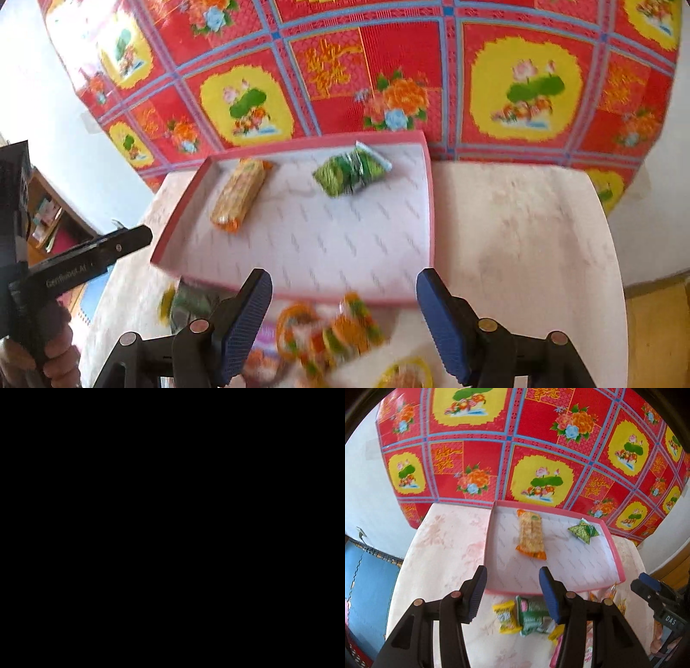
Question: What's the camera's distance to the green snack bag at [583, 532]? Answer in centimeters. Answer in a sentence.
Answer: Judging by eye, the green snack bag at [583, 532] is 25.0 centimetres from the camera.

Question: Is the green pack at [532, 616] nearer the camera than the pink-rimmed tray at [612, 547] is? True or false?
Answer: true

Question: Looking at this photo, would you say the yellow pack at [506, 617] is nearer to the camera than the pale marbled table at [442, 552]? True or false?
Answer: true

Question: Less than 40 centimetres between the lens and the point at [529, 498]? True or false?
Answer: true

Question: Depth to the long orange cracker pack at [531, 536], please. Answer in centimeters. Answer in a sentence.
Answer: In this image, the depth of the long orange cracker pack at [531, 536] is roughly 22.7 centimetres.

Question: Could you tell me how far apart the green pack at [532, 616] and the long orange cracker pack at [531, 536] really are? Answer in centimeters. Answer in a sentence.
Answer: Between the green pack at [532, 616] and the long orange cracker pack at [531, 536], the distance is 13.1 centimetres.

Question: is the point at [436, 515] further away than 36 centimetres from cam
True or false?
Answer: false

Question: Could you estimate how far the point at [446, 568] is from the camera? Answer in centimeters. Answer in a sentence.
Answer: The estimated depth of the point at [446, 568] from the camera is 18.5 centimetres.

